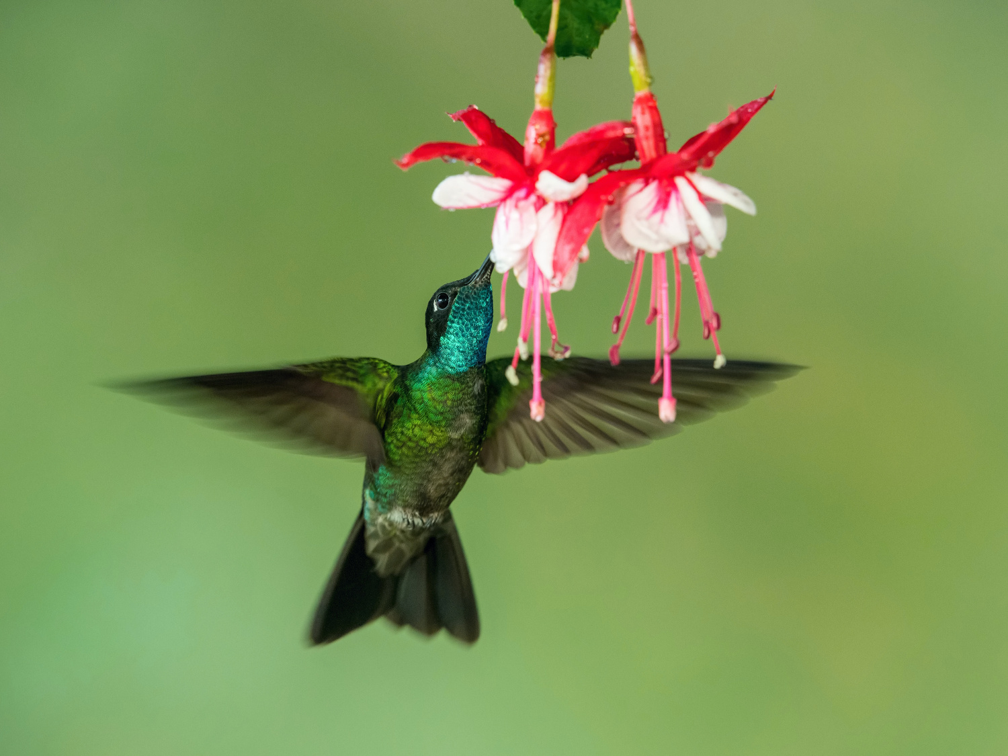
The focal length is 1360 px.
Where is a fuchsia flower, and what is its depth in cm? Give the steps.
Pixel: (525, 183)
Opposite edges: (396, 163), (632, 157)
Span in the image = sqrt((632 - 396)**2 + (163 - 157)**2) = 236 px
Real span ~ 5.9 cm
Depth = focal length * real span / span in the image = 1360 * 5.9 / 236 = 34.0 cm
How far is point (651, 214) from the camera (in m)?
0.332
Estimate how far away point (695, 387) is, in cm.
42.4
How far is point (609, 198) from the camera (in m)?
0.337
